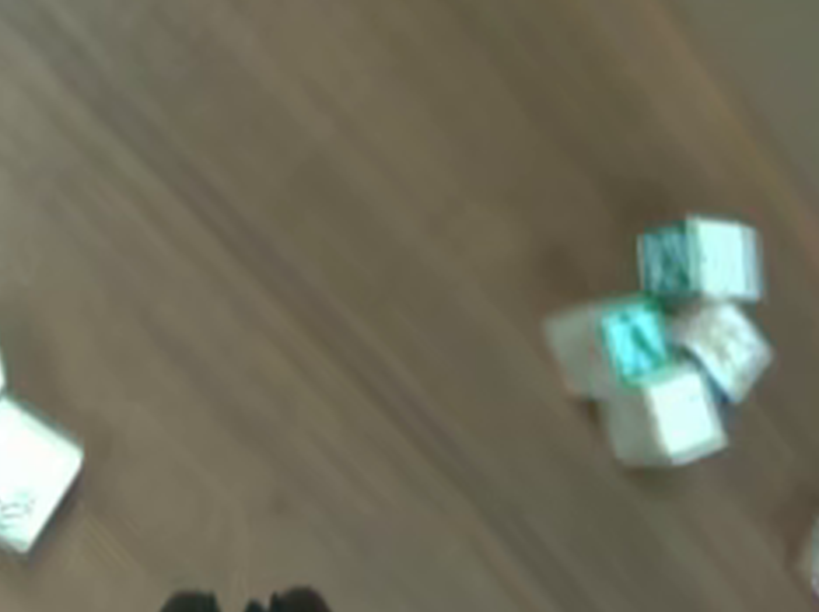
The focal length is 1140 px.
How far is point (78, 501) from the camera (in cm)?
35.2
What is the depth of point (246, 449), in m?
0.38
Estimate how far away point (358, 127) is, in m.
0.42
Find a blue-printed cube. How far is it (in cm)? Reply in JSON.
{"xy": [698, 253], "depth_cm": 43.9}
